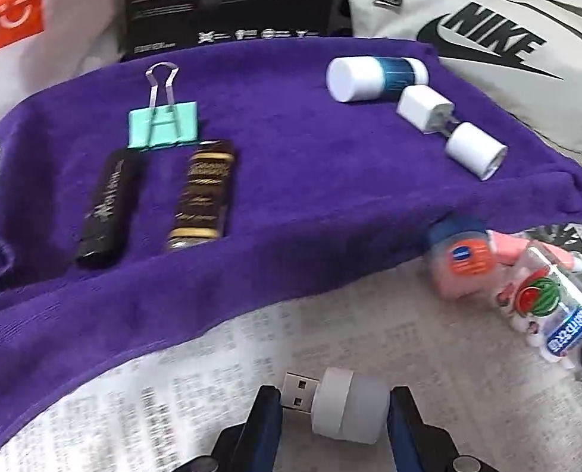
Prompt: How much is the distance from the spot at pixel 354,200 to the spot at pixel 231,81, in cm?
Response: 15.3 cm

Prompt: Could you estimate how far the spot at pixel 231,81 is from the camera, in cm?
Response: 26.8 cm

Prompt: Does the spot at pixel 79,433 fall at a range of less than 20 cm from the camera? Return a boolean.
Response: true

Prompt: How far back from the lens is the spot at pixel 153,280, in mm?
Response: 114 mm

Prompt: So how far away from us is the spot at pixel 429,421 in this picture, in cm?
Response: 11.8 cm

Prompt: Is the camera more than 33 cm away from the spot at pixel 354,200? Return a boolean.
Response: false

